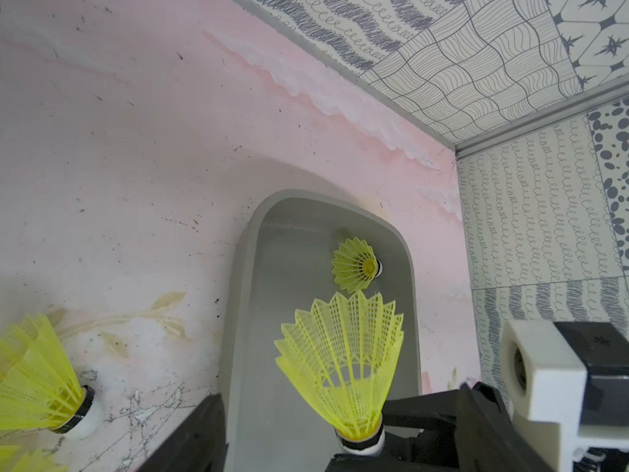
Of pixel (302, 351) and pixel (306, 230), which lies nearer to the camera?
pixel (302, 351)
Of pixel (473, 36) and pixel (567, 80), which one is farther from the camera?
pixel (567, 80)
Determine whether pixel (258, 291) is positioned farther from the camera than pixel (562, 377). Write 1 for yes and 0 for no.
1
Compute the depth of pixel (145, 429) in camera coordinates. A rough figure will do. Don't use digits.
twenty-six centimetres
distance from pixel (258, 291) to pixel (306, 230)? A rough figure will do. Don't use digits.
nine centimetres
